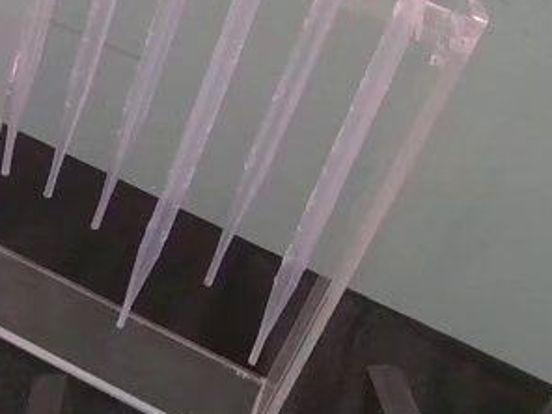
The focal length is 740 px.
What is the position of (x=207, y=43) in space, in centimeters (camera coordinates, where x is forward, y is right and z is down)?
(63.0, -5.9, -14.2)

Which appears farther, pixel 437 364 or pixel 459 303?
pixel 459 303

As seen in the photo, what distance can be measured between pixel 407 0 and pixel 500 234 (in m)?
0.470

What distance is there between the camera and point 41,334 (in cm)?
29.8

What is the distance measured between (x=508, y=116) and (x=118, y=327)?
0.414 metres

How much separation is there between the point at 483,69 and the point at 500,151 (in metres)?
0.071

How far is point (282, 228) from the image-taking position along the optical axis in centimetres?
67.9

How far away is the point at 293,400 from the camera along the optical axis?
33.4 centimetres

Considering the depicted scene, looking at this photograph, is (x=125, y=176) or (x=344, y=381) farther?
(x=125, y=176)

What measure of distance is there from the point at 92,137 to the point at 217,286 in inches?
13.98

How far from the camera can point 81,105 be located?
0.256m

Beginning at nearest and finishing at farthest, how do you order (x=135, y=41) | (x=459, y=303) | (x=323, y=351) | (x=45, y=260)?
(x=45, y=260)
(x=323, y=351)
(x=135, y=41)
(x=459, y=303)

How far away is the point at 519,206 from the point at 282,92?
18.00 inches

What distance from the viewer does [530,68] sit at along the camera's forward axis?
1.974 ft

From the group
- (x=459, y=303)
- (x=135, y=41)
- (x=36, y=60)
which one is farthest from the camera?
(x=459, y=303)

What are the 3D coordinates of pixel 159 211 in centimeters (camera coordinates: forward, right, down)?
(26.3, -4.2, 0.2)

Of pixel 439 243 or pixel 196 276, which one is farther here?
pixel 439 243

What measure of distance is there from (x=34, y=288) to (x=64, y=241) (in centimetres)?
4.7

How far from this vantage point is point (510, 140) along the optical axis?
62.8cm

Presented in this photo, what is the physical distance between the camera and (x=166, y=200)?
0.851 feet

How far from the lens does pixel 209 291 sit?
0.369 meters

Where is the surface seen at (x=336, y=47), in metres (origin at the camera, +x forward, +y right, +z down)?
(0.604, 0.049, -0.131)

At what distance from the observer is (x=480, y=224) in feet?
2.170
